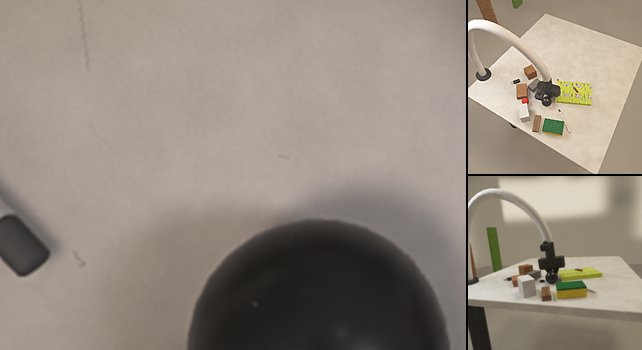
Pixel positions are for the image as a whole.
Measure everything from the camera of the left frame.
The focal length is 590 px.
From where the picture was taken, the spot at pixel (x=350, y=129) is about 15.1 cm away.
The distance separating the spot at pixel (x=44, y=180) and the spot at pixel (x=152, y=136) is roughly 3.2 cm.
The camera depth at the spot at pixel (x=241, y=197) is 15.8 cm.
In the comparison between the spot at pixel (x=58, y=185) and the spot at pixel (x=444, y=82), the closer to the camera is the spot at pixel (x=444, y=82).
The segment joining the spot at pixel (x=26, y=117) and the spot at pixel (x=241, y=197) has a length of 6.1 cm.
The depth of the spot at pixel (x=26, y=117) is 16.9 cm.
Measured from the camera, the spot at pixel (x=44, y=180) is 16.9 cm away.
